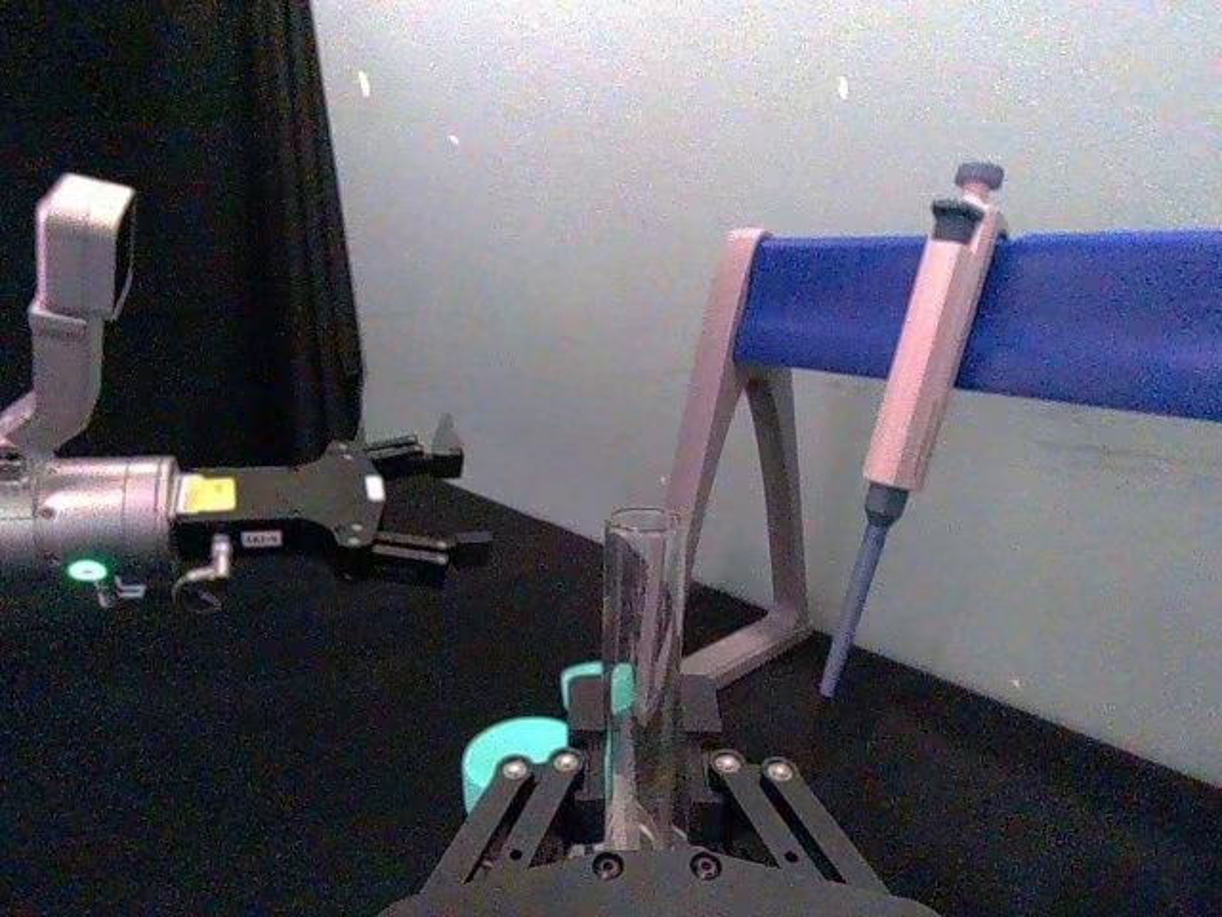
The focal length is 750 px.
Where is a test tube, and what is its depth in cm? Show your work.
Pixel: (646, 539)
Edges: (604, 679), (678, 679)
Apparent size = 678 - 604 = 74 px
True size ~ 1.4 cm
Distance from the camera = focal length * true size / apparent size = 750 * 1.4 / 74 = 14.2 cm
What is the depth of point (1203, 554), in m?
0.370
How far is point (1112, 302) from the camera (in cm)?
28.2
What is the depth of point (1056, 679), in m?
0.430
